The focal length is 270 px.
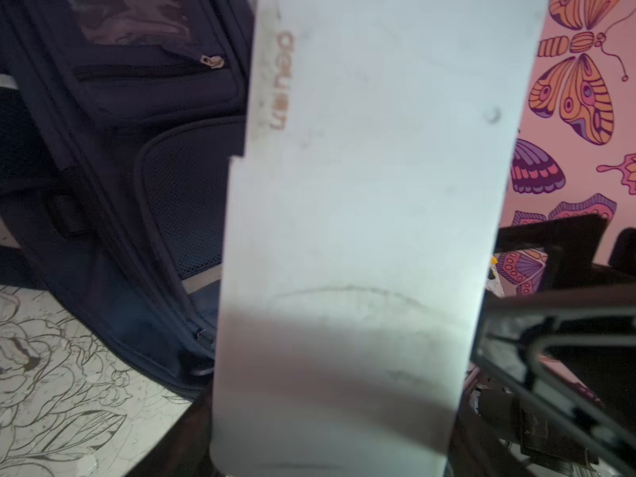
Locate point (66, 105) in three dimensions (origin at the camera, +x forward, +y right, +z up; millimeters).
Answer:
(177, -161, 80)

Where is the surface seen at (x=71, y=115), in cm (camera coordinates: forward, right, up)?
(17.7, -15.9, 7.5)

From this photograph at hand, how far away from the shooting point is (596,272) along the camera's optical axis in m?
0.124

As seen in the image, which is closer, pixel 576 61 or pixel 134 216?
pixel 134 216

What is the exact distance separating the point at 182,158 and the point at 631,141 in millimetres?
712

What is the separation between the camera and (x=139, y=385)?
21.5cm

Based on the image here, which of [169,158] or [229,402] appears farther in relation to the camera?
[169,158]

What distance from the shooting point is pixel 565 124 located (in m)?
0.512

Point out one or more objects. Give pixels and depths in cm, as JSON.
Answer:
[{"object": "case", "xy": [353, 206], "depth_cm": 6.0}, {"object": "bag", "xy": [147, 185], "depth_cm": 17.6}]

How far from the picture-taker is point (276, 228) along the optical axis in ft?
0.206

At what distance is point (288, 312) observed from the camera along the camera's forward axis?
6.6 centimetres

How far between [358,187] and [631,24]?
0.718 metres

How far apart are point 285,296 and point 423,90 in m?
0.053

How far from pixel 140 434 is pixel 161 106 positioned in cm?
23.0

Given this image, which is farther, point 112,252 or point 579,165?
point 579,165

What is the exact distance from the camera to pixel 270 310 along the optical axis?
0.217ft

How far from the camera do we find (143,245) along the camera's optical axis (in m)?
0.178

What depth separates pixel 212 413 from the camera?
7.1cm
